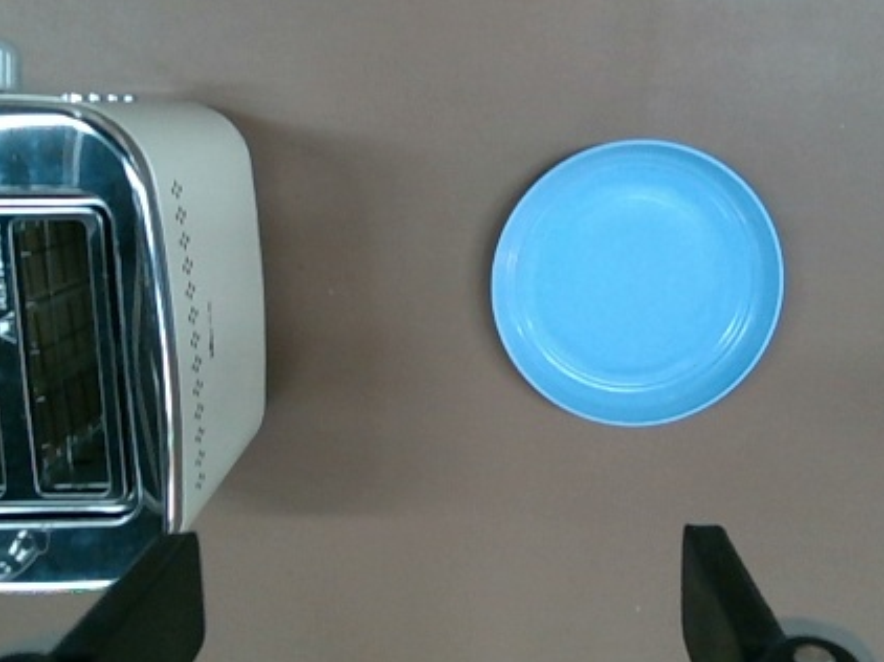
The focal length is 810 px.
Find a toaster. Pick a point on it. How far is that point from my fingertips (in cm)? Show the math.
Where the fingertips would meet: pixel (447, 544), depth ≈ 16.4 cm
Toaster: pixel (53, 285), depth ≈ 39.9 cm
Ahead = object depth - fingertip depth = 39.9 - 16.4 = 23.5 cm
Right of the fingertips ≈ -21.0 cm
Down from the fingertips ≈ -3.8 cm
Total distance = sqrt(ahead^2 + right^2 + down^2) = sqrt(23.5^2 + (-21.0)^2 + (-3.8)^2) = 31.7 cm
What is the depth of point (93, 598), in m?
0.604
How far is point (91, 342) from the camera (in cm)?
42.3
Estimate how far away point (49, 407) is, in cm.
40.3
